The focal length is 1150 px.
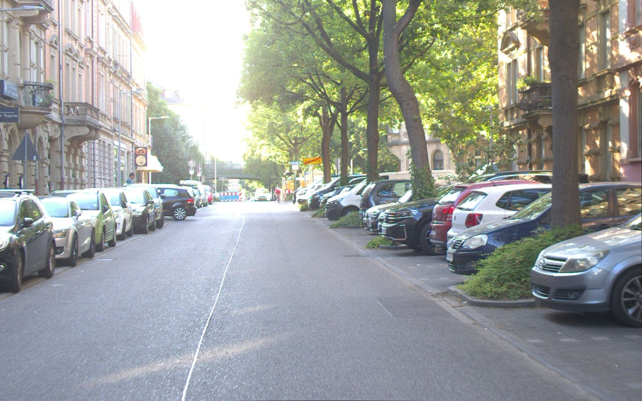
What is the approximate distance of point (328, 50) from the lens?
140 feet

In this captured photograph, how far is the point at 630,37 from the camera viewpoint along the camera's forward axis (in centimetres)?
3428

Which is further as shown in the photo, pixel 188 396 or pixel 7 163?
pixel 7 163

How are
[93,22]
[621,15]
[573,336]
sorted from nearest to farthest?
1. [573,336]
2. [621,15]
3. [93,22]

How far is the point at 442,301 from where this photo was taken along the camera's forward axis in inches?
584

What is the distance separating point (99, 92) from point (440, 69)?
21647 mm

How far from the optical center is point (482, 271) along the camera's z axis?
15.1 metres

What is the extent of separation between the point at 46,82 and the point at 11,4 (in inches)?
291

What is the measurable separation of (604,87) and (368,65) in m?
13.1

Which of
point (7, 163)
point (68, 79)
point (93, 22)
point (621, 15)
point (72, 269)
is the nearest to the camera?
point (72, 269)

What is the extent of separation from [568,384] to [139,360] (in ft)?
12.3

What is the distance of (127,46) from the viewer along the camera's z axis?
243 ft

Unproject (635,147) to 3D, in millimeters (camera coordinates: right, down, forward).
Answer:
(9270, -1434, 33582)

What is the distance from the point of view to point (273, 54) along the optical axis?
49.7 metres

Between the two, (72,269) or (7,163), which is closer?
(72,269)

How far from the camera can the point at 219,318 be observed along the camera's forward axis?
1313 centimetres

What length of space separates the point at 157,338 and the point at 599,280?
4.54 metres

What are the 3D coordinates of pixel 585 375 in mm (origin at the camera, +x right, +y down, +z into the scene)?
(2155, 1439, 9261)

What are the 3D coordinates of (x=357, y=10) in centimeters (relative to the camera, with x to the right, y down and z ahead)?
(137, -651, 4031)

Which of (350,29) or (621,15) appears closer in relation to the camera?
(621,15)

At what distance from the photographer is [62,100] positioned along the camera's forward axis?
43.7 metres

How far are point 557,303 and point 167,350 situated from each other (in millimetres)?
4155

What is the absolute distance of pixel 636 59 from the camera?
33.4 metres
